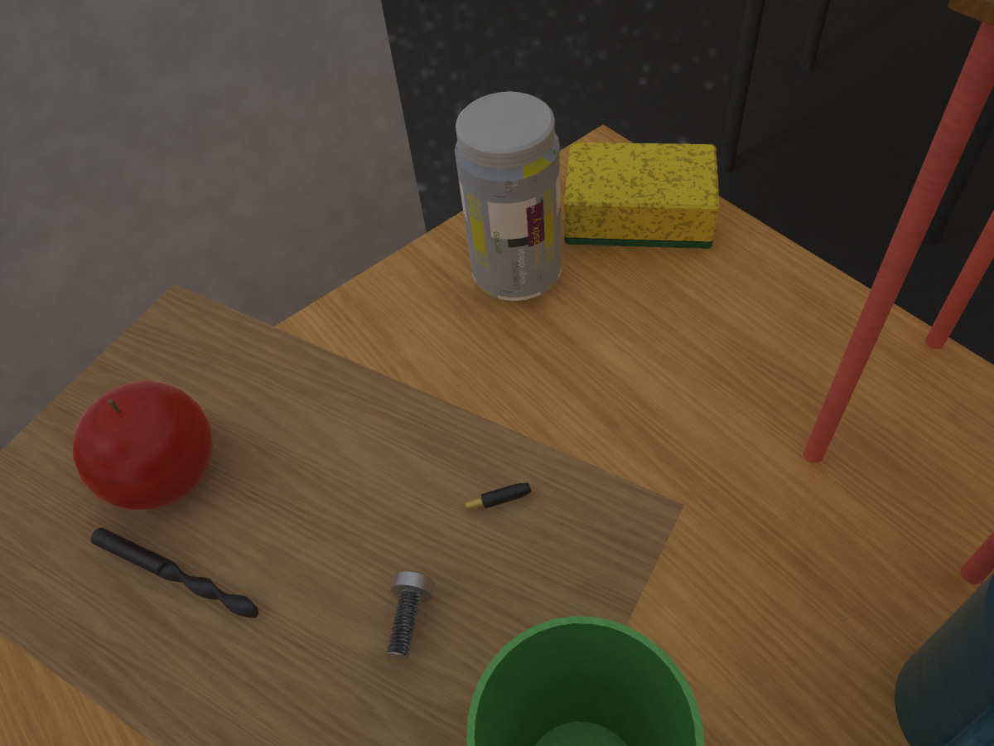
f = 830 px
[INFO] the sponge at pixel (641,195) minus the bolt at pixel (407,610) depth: 14.4 cm.
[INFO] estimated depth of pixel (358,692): 42.6 cm.
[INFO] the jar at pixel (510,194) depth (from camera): 49.7 cm.
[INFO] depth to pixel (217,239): 94.4 cm.
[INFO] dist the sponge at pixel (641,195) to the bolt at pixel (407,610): 32.3 cm.
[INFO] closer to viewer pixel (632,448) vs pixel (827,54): Pixel (632,448).
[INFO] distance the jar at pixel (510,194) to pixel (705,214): 15.4 cm.
